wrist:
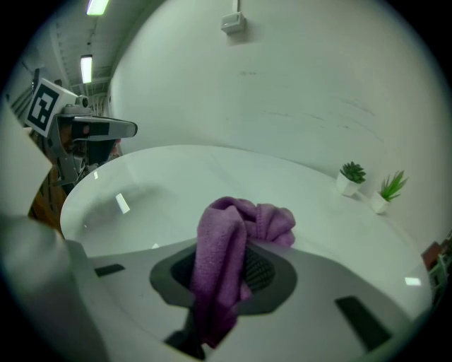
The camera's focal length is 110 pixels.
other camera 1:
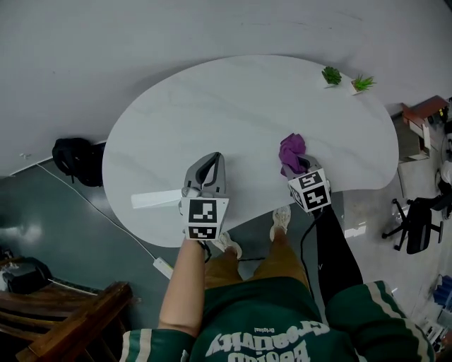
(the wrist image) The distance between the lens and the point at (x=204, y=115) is four hundred seventy-six millimetres.
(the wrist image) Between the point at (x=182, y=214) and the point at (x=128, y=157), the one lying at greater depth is the point at (x=128, y=157).
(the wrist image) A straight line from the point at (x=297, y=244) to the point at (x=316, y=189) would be one hundred eighty-four millimetres long.
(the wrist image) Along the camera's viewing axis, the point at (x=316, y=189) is two hundred twenty-three millimetres out.
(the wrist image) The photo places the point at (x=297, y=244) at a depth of one hundred sixteen millimetres.
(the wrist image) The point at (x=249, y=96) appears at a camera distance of three hundred forty millimetres.
